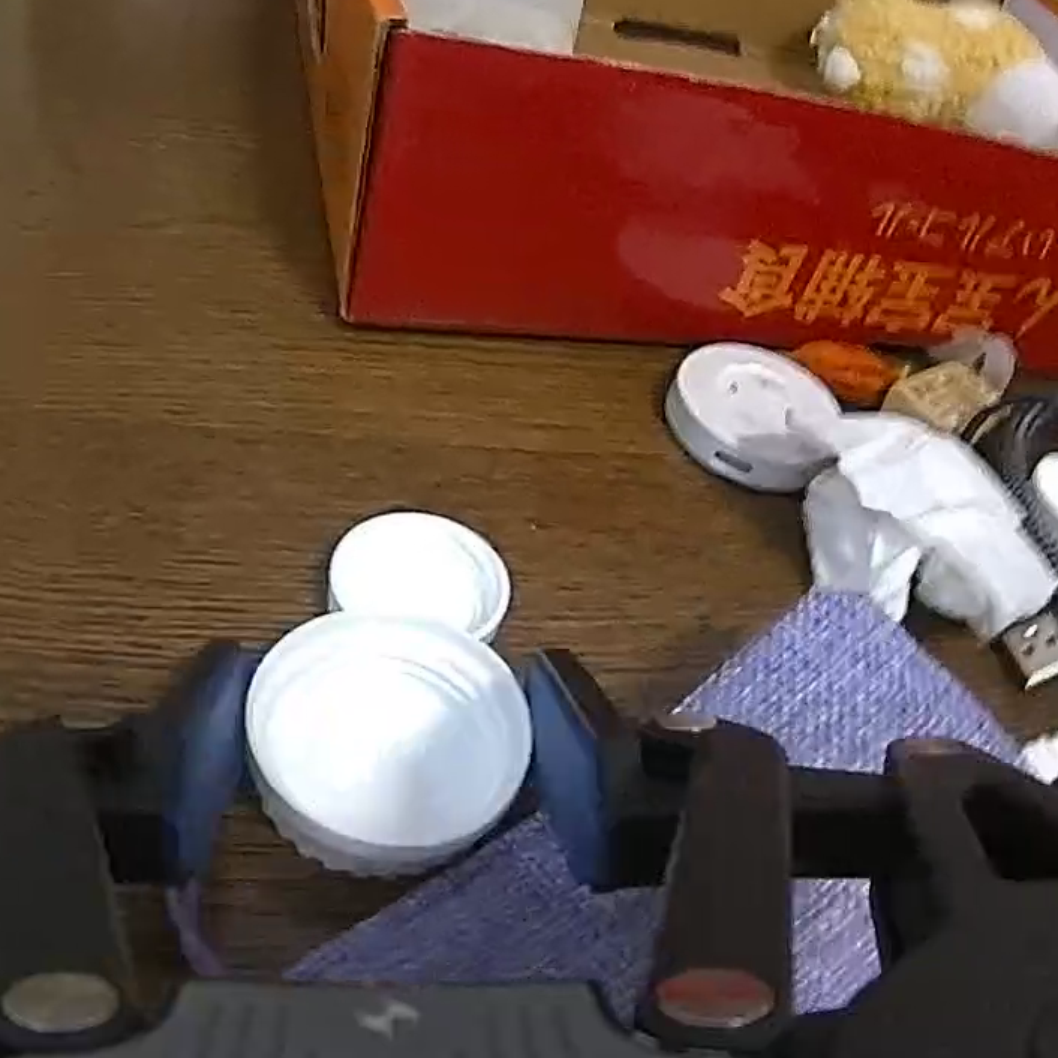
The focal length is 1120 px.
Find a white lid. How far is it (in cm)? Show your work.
Position in the image: (397, 562)
Endpoints: (333, 552), (508, 587)
Size in pixels = √((508 - 333)² + (587 - 552)²) = 178 px
True size ≈ 3.0 cm
Distance from the camera = focal length · true size / size in pixels = 1120 · 3.0 / 178 = 18.9 cm
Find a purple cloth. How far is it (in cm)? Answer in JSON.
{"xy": [838, 684], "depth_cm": 14.7}
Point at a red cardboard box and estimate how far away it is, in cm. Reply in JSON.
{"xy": [655, 183], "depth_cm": 22.9}
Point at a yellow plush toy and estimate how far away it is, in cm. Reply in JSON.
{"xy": [964, 62], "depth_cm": 37.9}
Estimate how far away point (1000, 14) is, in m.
0.393
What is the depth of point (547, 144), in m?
0.221
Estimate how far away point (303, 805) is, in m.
0.132
